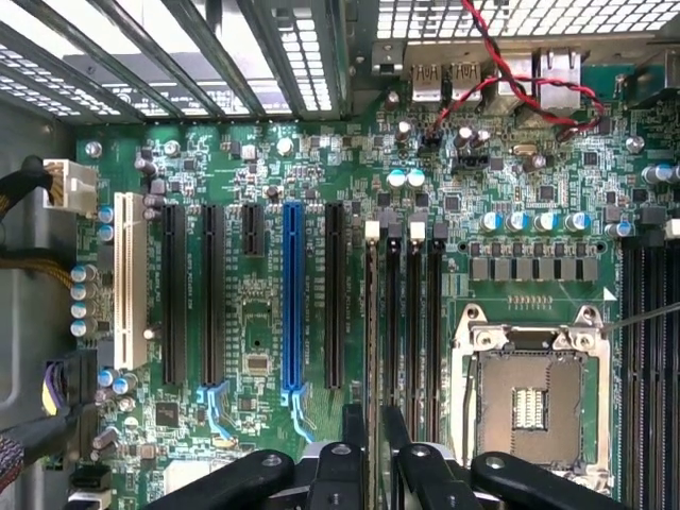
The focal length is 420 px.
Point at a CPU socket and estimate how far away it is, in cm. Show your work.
Location: (528, 408)
Opposite edges: (449, 396), (609, 399)
Size in the image = √((609 − 449)² + (399 − 396)²) = 160 px
Actual size ≈ 7.8 cm
Depth = focal length × actual size ÷ size in the image = 420 × 7.8 ÷ 160 = 20.5 cm
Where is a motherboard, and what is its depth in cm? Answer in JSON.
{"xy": [254, 181], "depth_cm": 21.3}
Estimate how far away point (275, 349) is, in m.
0.21
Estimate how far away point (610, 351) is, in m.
0.20
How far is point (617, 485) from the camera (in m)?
0.20
